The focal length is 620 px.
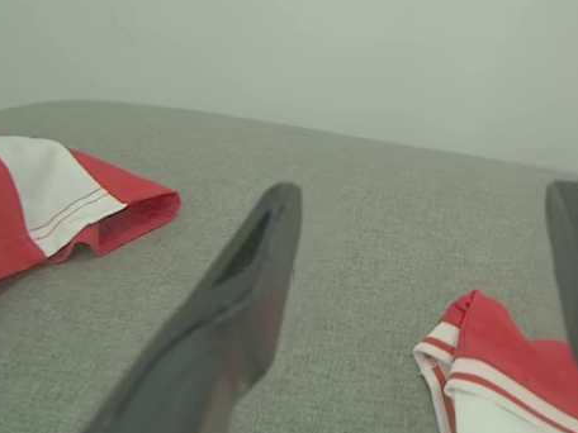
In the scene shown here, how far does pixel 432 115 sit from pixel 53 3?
0.416 m

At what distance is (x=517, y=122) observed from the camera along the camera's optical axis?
0.630 metres

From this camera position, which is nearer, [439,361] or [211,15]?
[439,361]

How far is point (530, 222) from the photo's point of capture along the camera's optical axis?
1.255 ft

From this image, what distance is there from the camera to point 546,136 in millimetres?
630

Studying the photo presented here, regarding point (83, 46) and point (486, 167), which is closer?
point (486, 167)

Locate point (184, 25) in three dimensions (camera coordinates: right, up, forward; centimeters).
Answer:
(-10.7, 20.1, 66.6)

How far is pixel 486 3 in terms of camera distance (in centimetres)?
58.2

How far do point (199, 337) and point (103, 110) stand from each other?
0.499m

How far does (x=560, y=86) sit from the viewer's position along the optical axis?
0.602 metres

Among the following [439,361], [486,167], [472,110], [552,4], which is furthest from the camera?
[472,110]

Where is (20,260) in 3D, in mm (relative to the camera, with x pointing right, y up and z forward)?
(-124, -20, 318)

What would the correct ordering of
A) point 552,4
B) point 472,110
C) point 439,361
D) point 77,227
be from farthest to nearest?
point 472,110
point 552,4
point 77,227
point 439,361

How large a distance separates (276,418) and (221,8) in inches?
19.60

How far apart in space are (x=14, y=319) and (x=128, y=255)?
6.1 centimetres

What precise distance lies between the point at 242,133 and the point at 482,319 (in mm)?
291

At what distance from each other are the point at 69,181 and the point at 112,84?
0.400 m

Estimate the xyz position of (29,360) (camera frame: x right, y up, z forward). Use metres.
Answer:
(-0.104, -0.059, 0.279)

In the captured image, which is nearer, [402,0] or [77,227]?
[77,227]

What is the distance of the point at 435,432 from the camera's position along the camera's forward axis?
246 millimetres

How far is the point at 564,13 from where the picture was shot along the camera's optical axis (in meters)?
0.568

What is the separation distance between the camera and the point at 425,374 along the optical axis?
26.6 centimetres

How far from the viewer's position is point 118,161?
44.1cm
